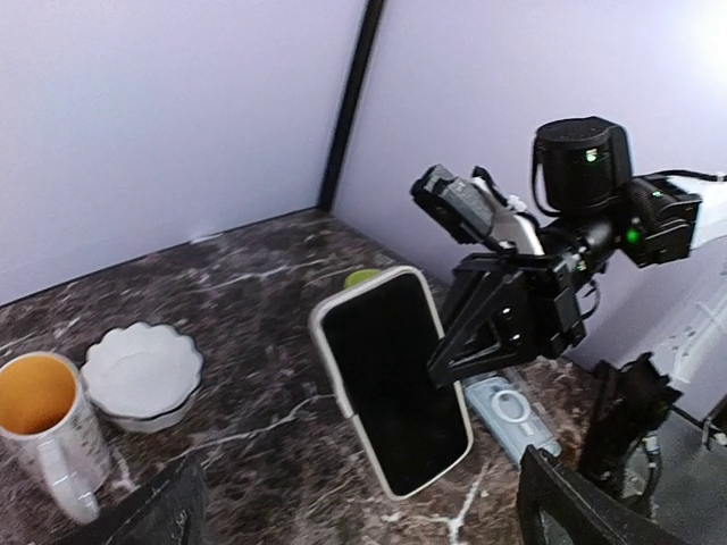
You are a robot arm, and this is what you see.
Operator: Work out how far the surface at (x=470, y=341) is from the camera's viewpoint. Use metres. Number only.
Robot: 0.252
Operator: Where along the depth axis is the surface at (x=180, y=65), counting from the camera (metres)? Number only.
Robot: 0.498
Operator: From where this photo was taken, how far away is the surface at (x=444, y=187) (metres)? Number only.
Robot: 0.229
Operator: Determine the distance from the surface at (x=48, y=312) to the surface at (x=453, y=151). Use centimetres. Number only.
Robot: 75.3
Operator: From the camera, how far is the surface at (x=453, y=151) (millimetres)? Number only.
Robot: 730
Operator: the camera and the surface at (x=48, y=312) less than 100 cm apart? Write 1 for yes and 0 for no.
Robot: 1
